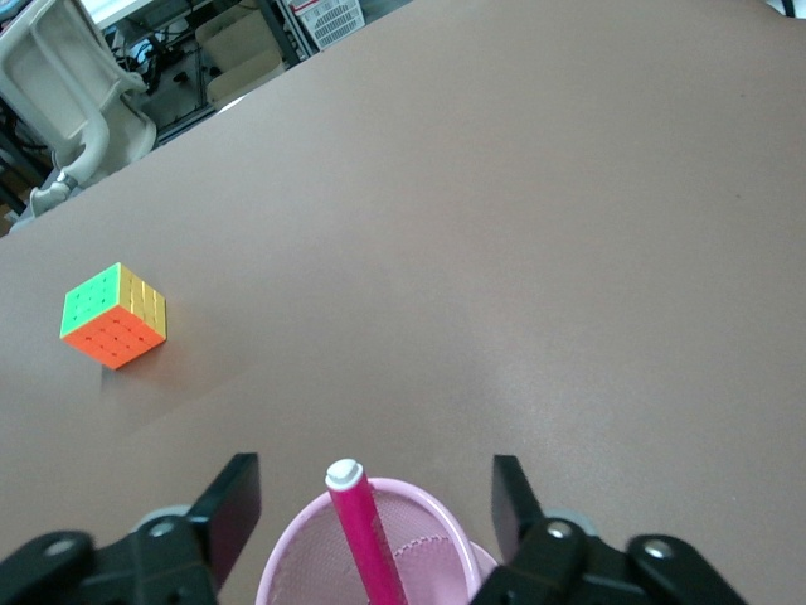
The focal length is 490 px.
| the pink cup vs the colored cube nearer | the pink cup |
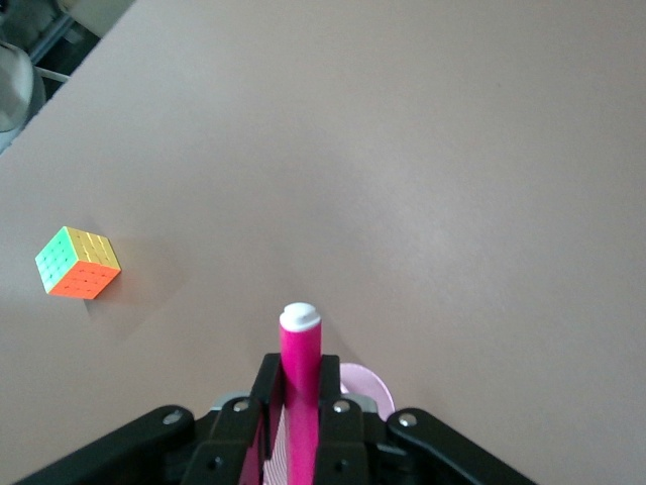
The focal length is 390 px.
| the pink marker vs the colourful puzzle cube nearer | the pink marker |
